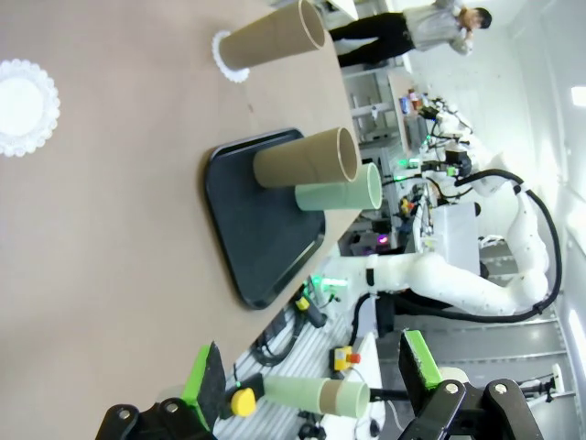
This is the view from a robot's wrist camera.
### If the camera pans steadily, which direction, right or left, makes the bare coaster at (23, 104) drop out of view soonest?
right

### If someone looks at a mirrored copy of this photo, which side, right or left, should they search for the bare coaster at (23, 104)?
right

